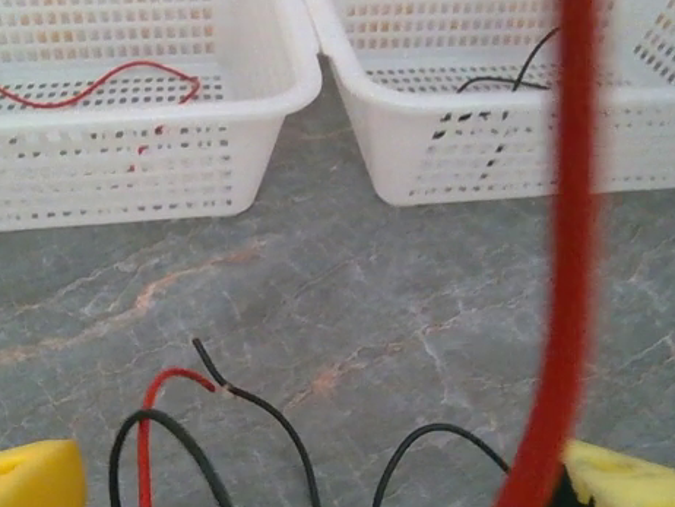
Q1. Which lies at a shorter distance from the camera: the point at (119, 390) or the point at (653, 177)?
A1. Pretty sure it's the point at (119, 390).

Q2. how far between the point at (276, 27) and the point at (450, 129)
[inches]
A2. Somewhere around 5.2 in.

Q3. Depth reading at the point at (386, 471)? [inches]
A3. 10.3 in from the camera.

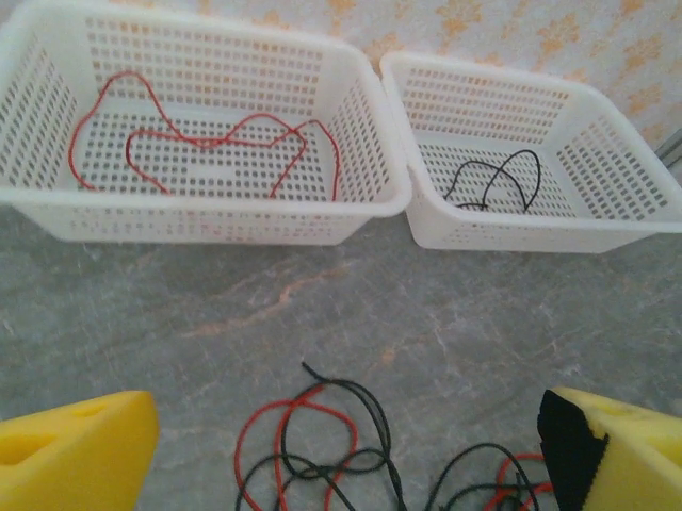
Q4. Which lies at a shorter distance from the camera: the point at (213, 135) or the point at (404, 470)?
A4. Pretty sure it's the point at (404, 470).

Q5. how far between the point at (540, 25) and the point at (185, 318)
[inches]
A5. Somewhere around 21.1 in.

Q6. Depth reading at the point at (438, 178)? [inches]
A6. 21.5 in from the camera.

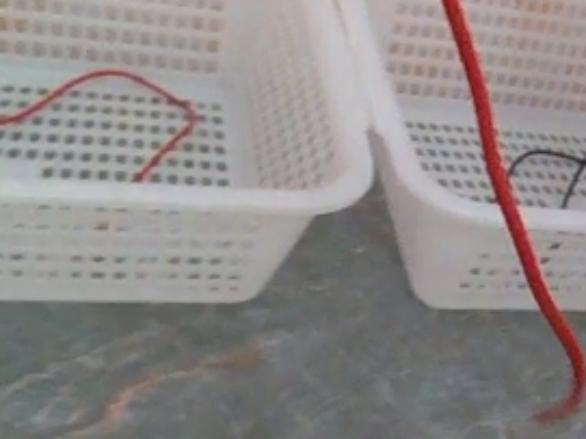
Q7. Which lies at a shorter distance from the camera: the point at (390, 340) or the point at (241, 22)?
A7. Pretty sure it's the point at (390, 340).

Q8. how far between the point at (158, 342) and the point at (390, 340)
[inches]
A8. Somewhere around 4.6 in.

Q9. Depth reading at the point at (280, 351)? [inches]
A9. 16.9 in from the camera.

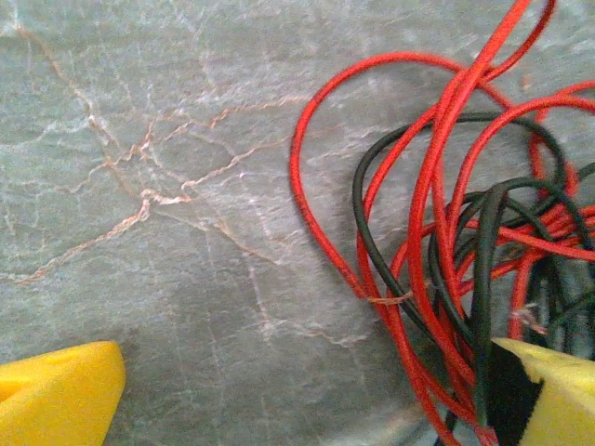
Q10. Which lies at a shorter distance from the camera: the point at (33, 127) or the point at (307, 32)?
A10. Pretty sure it's the point at (33, 127).

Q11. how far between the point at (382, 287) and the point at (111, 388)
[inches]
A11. Somewhere around 3.3 in.

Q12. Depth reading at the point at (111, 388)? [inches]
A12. 3.6 in from the camera.

